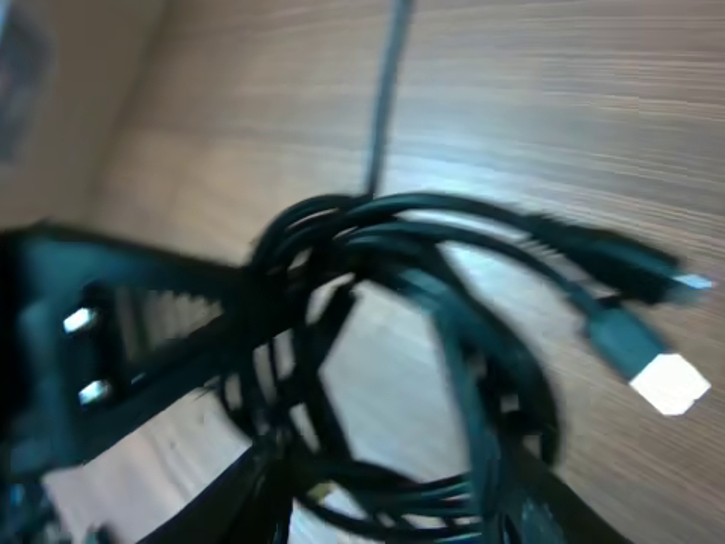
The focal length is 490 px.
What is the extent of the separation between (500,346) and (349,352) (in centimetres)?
30.1

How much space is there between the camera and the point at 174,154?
26.74 inches

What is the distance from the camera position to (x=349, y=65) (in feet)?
1.612

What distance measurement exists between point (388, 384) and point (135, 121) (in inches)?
25.38

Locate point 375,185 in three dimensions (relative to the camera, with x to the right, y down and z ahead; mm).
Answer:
(12, -76, 432)

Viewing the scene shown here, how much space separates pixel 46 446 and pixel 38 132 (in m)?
0.781

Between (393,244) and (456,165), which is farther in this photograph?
(456,165)

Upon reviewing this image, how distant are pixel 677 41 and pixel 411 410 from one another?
30.3 cm

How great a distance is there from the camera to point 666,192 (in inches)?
11.07

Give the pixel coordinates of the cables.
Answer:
(413, 244)

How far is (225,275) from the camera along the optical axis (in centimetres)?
16.0

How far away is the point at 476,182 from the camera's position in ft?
1.203

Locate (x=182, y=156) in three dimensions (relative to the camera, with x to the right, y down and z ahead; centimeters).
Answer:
(-23.9, -15.4, 66.6)

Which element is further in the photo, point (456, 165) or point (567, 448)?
point (456, 165)

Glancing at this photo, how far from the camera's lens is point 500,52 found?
0.379 metres

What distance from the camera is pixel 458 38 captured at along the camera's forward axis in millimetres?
410

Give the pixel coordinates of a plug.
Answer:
[665,378]

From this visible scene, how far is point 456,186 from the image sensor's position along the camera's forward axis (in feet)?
1.238

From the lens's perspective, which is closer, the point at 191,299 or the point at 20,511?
the point at 191,299
